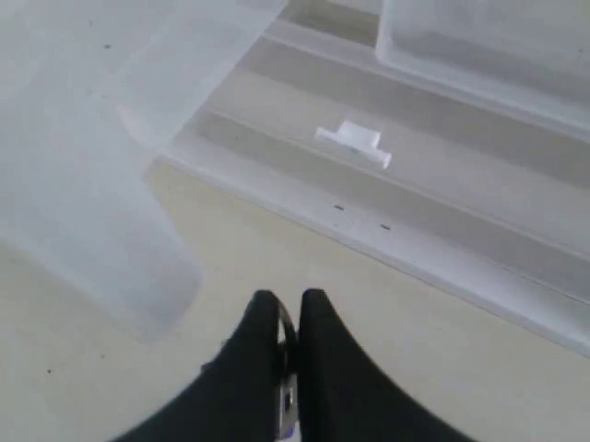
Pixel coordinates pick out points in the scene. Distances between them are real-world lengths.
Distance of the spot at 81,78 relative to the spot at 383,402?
I'd say 37.1 cm.

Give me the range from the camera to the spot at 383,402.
Somewhere near 7.0 cm.

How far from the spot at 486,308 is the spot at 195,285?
The distance is about 16.0 cm.

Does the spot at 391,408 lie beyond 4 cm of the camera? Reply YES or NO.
YES

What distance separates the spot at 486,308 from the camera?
Maybe 24.8 cm.

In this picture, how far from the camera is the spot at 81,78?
I'd say 36.5 cm.

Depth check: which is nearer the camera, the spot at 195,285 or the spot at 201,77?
That's the spot at 195,285.

